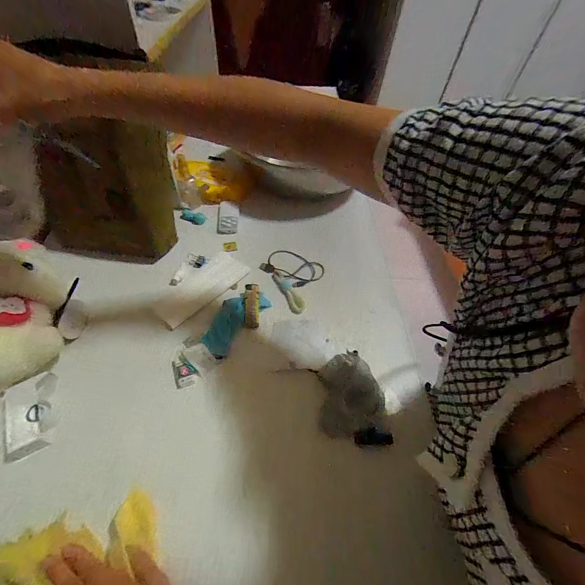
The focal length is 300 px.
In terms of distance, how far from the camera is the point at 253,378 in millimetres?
441

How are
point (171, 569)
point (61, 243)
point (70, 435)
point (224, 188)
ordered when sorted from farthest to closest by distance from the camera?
point (224, 188)
point (61, 243)
point (70, 435)
point (171, 569)

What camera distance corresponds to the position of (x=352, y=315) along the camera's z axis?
52.5 centimetres

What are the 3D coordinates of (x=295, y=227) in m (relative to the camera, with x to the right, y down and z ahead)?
(0.006, -0.142, 0.651)

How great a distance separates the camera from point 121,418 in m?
0.401

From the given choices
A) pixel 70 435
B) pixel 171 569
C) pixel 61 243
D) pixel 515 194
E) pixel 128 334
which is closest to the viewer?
pixel 515 194

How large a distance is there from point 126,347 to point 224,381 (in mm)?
165

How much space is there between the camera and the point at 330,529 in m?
0.336

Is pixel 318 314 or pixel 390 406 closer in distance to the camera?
pixel 390 406

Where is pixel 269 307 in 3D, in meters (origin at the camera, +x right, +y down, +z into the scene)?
(-0.042, 0.027, 0.527)

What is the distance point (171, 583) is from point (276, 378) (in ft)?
0.783

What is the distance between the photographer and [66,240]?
0.531 m

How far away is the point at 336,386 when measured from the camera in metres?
0.427

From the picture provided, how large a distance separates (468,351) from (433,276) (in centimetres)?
29.2

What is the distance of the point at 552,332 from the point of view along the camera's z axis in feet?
0.601

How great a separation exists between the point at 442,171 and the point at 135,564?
45.8 cm

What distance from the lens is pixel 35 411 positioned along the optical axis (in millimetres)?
382

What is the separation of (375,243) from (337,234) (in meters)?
0.079

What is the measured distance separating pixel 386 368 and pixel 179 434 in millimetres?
310

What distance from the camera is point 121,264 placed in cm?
56.4

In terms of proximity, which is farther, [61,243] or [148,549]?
[61,243]

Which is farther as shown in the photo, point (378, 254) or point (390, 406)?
point (378, 254)

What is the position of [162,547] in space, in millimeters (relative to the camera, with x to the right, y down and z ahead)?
(-138, 268, 314)
